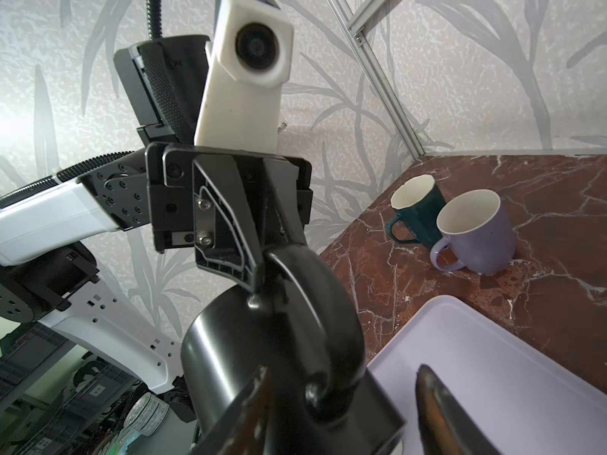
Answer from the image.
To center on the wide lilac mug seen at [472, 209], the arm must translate right.
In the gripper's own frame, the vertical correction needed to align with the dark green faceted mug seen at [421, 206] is 6.7 centimetres down.
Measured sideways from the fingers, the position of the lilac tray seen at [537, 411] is 18.5 centimetres to the right.
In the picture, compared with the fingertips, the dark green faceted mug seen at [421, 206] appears higher.
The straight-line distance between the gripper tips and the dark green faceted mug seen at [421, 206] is 36.0 centimetres.
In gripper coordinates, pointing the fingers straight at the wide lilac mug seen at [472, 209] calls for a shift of 20.2 centimetres to the right and 6.4 centimetres down.
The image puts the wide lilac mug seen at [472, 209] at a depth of 39.9 centimetres.
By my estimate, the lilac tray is 24.1 centimetres from the camera.
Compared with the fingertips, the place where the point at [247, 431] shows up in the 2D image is lower.
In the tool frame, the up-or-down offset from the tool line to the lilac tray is 16.4 centimetres down.
